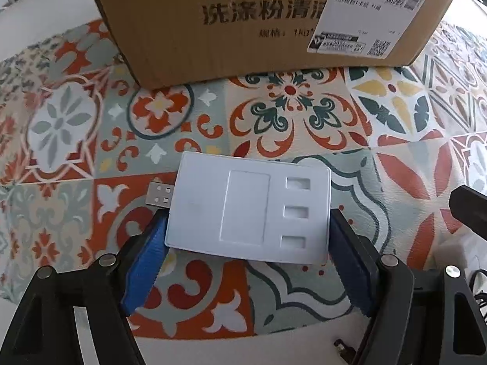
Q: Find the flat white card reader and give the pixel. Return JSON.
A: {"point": [250, 207]}
